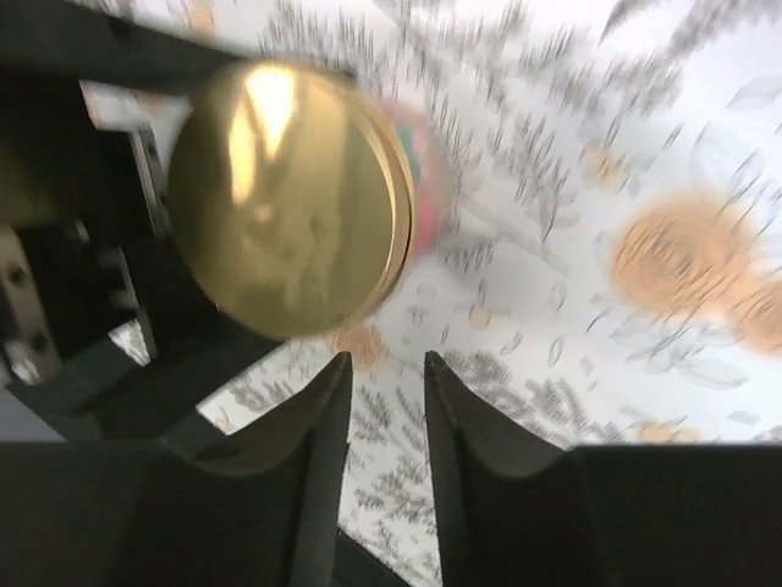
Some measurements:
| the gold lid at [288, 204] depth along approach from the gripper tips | 0.030 m |
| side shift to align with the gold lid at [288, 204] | 0.029 m to the left |
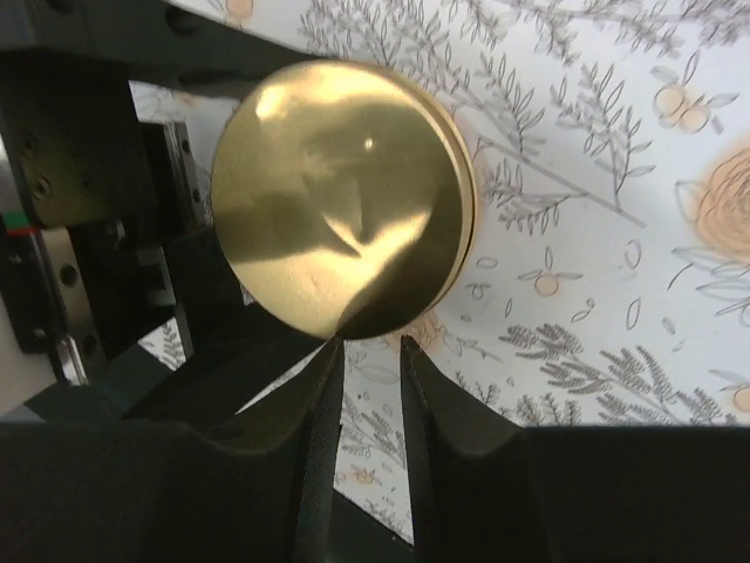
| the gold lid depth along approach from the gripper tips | 0.023 m |
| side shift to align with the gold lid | 0.007 m to the left |
